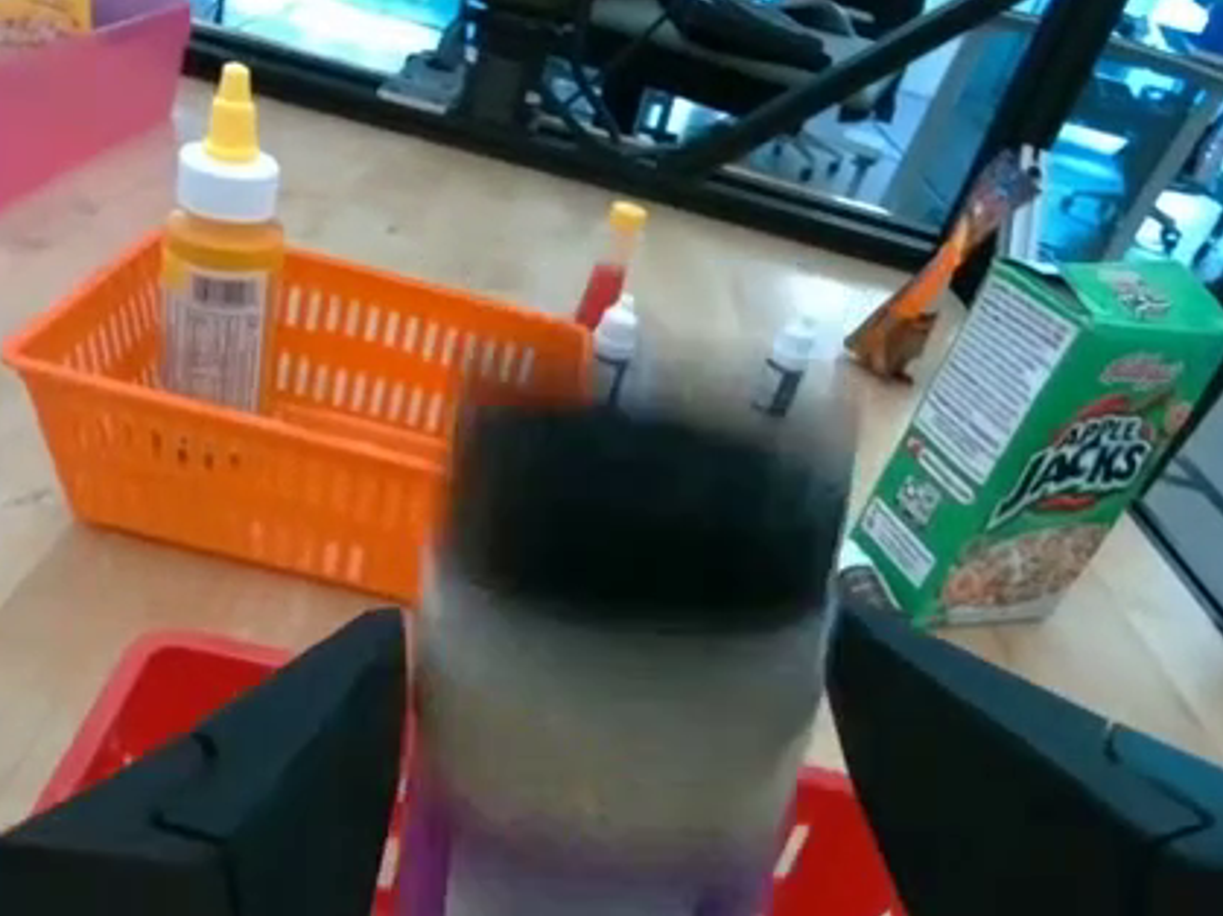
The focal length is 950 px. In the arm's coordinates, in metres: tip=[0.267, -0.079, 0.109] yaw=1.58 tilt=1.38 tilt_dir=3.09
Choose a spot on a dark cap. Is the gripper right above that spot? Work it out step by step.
Dark cap: at (637, 570)
Spot straight below the gripper: below the image
Gap right in the image ~ -0.006 m
Gap up in the image ~ -0.018 m (as if seen from straight overhead; perspective puts the point's pixel above the landing spot)
Image right, in the arm's axes = (cos(yaw), sin(yaw)) = (cos(1.58), sin(1.58)) = (-0.009, 1.000)
Image up, in the arm's axes = (-sin(yaw), cos(yaw)) = (-1.000, -0.009)
Move = gap right * image right + gap up * image up = -0.006 * (-0.009, 1.000) + (-0.018) * (-1.000, -0.009) = (0.018, -0.006) m
Target = tip + move = (0.267, -0.079) + (0.018, -0.006) = (0.285, -0.085) m
Length of the move = sqrt(0.018**2 + (-0.006)**2) = 0.019 m
Lined up (within 0.02 m)? 0.019 < 0.02, so yes
